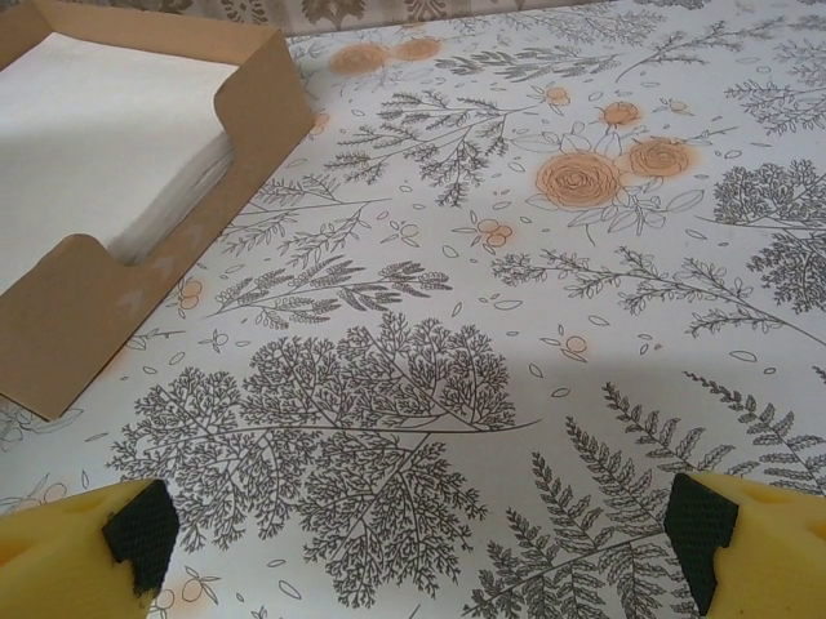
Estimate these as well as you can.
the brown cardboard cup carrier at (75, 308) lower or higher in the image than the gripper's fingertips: higher
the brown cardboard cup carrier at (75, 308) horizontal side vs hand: left
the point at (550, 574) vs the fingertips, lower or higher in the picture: lower
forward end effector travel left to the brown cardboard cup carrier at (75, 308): 109 mm
